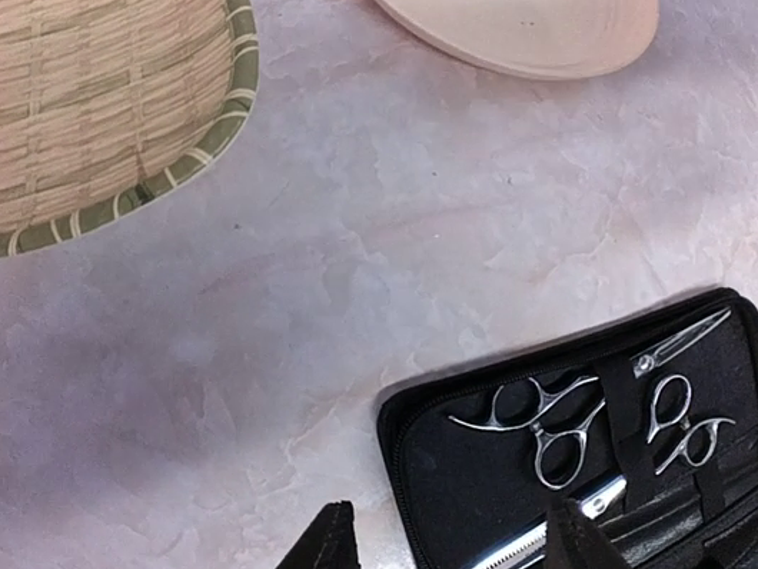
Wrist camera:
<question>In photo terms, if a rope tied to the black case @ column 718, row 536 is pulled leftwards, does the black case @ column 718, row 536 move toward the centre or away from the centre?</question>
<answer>toward the centre</answer>
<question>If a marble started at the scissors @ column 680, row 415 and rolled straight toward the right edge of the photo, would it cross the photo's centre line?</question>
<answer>no</answer>
